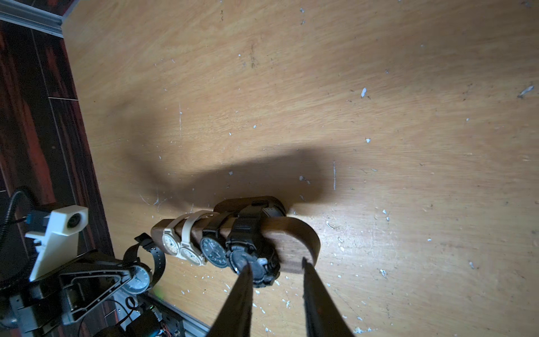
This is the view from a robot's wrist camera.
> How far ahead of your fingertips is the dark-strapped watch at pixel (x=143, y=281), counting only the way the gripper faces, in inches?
4.1
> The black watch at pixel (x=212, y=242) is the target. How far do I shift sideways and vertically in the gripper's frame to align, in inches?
left: 2.6 / down: 2.8
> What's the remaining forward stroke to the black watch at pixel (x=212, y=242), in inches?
3.3
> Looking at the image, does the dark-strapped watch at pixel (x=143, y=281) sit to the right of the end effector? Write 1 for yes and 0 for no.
0
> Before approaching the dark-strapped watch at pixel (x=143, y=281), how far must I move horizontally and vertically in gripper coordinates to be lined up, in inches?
left: 7.2 / down: 6.5
